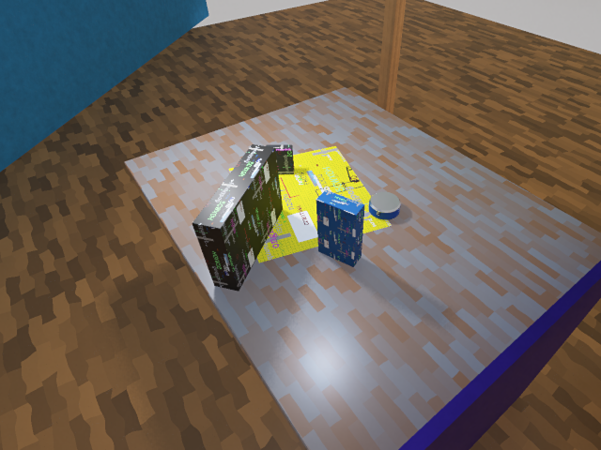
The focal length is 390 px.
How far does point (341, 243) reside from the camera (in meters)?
0.874

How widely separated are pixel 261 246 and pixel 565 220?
0.804 meters

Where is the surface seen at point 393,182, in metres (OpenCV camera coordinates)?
(0.278, -0.127, 1.127)

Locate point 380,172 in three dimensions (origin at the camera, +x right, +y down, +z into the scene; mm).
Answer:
(246, -160, 1163)

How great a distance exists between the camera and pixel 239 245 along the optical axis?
2.755ft

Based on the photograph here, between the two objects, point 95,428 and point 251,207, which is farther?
point 95,428

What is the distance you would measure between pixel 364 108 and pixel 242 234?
0.857 m

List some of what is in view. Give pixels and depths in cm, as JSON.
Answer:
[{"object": "box", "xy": [340, 227], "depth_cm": 84.1}, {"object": "can", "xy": [384, 205], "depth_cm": 100.2}]

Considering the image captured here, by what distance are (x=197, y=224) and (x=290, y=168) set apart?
0.472 meters

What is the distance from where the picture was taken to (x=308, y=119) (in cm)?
141.7

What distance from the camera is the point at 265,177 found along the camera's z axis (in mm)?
906

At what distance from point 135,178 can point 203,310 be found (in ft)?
2.940

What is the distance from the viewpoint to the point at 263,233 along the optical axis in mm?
960

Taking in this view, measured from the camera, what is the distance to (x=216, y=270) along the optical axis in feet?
2.780

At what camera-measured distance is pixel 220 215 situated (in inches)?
30.30

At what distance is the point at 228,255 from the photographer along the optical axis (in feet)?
2.613

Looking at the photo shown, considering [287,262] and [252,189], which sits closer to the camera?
[252,189]

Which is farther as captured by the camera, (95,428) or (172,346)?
(172,346)
